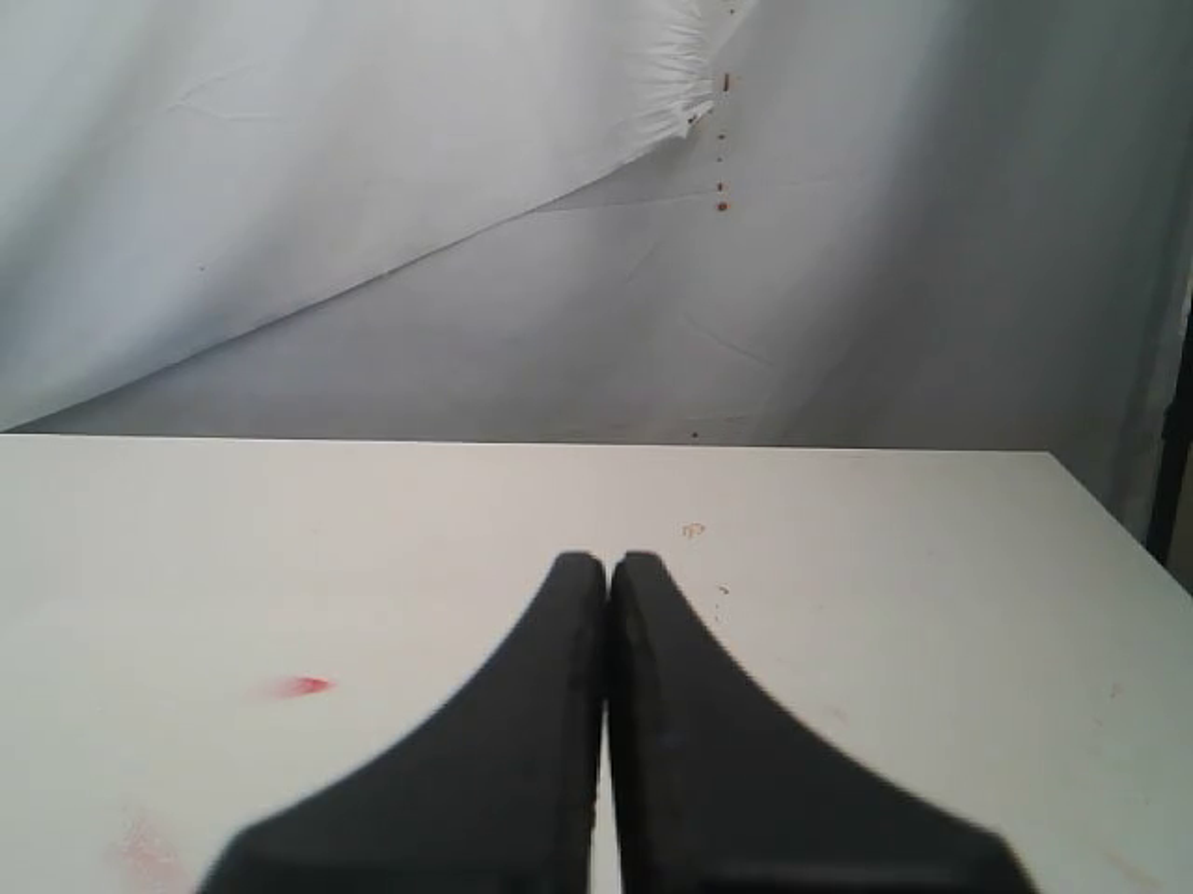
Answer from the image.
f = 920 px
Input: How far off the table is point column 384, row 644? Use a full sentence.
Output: Measured up from the table, point column 384, row 644 is at 0.0cm.
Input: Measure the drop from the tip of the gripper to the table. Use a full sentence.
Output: To bring its tips level with the table, the hand must descend 22.5cm.
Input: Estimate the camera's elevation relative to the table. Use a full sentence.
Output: The camera is 30.3cm above the table.
